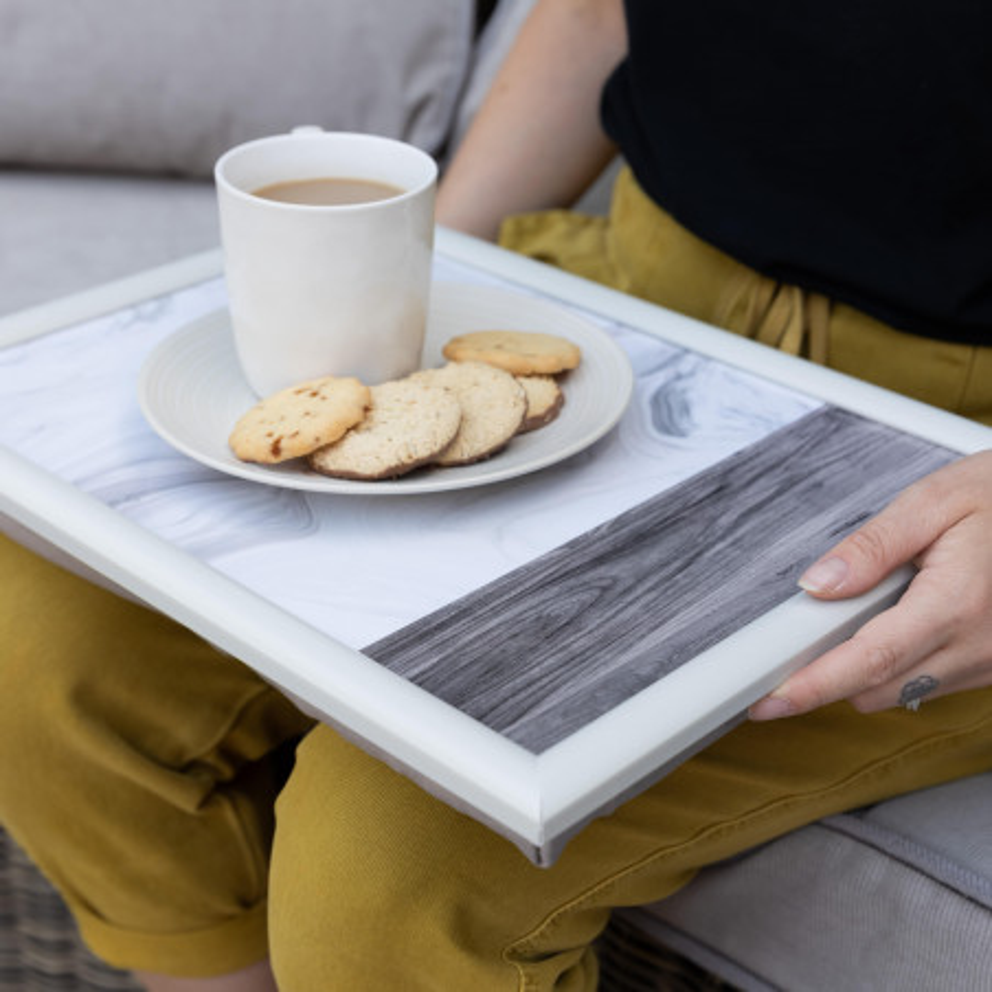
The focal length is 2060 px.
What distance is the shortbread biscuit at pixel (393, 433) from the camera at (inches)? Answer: 31.6 in
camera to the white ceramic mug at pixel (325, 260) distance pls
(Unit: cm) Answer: 82.0 cm
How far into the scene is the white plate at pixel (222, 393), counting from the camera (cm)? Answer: 87.4 cm
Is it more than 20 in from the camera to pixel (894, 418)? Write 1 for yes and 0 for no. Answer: 1
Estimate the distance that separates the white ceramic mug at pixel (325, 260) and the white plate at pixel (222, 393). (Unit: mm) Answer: 88 mm
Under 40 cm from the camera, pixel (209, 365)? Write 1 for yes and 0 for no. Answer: 0
